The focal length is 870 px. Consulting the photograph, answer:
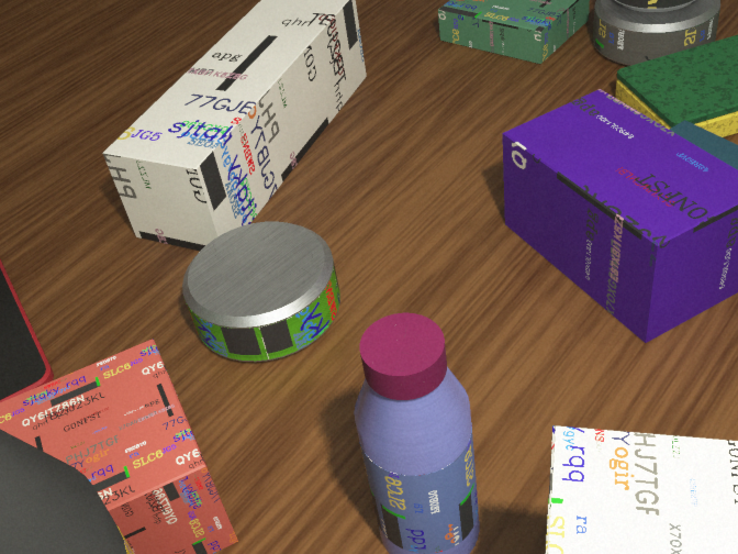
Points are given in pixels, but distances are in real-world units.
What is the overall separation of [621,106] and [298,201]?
0.686 feet

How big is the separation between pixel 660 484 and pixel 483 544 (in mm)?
147

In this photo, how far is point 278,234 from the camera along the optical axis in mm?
497

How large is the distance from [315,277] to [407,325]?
15.8cm

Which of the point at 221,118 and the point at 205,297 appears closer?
the point at 205,297

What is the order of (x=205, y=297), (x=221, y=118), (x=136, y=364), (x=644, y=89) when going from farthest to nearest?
(x=644, y=89)
(x=221, y=118)
(x=205, y=297)
(x=136, y=364)

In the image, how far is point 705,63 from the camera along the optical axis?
587mm

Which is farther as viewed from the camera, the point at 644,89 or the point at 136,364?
the point at 644,89

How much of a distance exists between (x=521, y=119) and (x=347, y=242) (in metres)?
0.16

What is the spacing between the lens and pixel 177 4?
0.83m

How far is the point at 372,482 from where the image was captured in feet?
1.13

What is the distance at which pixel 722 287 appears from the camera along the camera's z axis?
1.495ft

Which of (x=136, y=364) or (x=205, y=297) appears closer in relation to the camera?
(x=136, y=364)

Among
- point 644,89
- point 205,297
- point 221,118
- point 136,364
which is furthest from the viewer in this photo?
point 644,89

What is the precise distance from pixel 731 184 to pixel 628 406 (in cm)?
11.8

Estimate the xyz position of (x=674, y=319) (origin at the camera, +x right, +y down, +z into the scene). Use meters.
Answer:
(0.154, 0.021, 0.450)

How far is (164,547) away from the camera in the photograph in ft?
1.22

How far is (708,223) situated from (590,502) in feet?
0.70

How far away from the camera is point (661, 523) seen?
0.24 m

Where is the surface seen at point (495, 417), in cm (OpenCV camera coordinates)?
(6.1, 6.8, 42.8)

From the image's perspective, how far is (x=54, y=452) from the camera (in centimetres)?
36.8

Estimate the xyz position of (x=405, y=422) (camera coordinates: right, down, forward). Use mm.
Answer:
(13, 52, 312)

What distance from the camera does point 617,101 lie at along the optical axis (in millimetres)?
493
